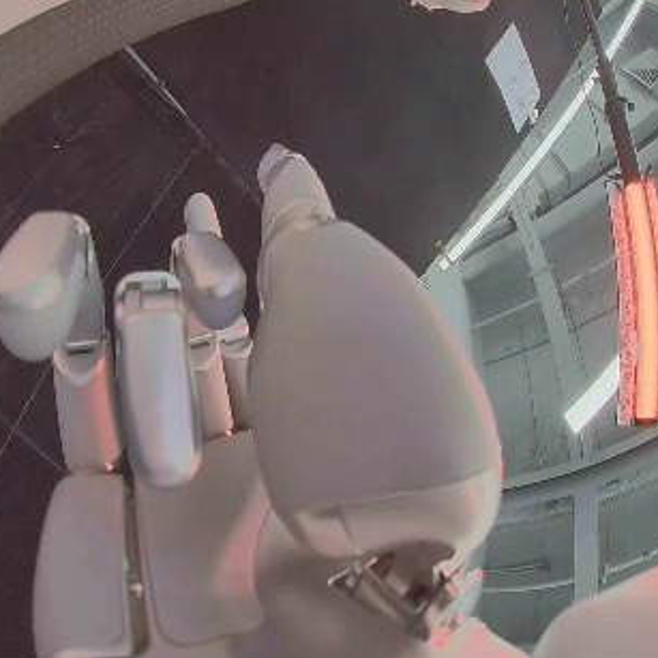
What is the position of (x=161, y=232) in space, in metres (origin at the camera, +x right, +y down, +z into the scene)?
(-0.452, -0.198, 0.674)

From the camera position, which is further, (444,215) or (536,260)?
(536,260)

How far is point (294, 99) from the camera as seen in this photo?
2.575 ft

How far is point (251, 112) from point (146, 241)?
46.9 cm

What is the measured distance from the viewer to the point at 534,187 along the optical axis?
2325 millimetres

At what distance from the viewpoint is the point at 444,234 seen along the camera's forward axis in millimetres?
1127

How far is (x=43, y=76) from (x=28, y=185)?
1.621ft

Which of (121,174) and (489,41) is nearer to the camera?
(121,174)

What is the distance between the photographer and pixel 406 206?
1044 millimetres

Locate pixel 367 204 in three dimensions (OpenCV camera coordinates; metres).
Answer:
(0.148, -0.360, 1.019)

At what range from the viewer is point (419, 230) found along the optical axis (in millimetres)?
1104

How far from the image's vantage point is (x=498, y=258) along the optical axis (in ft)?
8.754

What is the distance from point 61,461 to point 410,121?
128.7 cm

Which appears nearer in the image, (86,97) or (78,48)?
(78,48)

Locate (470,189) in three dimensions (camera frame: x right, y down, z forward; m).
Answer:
(0.583, -0.419, 1.039)

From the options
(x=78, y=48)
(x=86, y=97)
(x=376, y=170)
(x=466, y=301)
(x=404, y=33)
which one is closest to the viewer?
(x=78, y=48)

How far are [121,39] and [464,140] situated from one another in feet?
3.583

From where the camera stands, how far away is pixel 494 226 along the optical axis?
2.757 metres

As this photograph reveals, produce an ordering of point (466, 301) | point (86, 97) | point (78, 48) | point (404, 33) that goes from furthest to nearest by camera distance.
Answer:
point (466, 301) → point (404, 33) → point (86, 97) → point (78, 48)

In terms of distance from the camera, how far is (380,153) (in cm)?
92.3

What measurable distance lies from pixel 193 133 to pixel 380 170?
25.63 inches

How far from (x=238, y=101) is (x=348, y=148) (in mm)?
390

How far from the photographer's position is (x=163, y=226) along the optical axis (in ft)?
2.228
